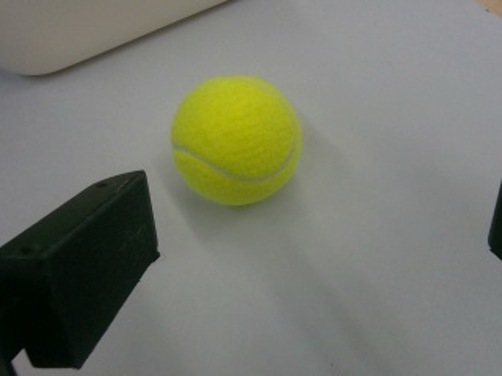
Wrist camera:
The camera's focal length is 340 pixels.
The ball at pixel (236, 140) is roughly 6.4 cm across.
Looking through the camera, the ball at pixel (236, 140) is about 15.2 cm away.
